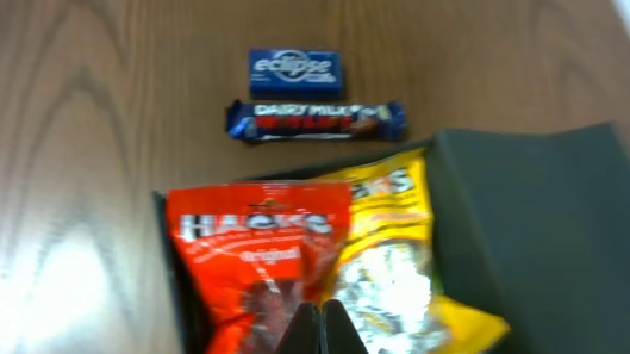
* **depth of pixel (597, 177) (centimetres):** 36
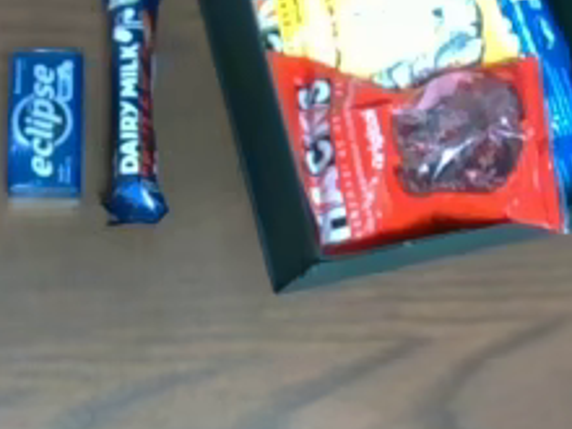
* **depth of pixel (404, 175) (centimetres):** 42
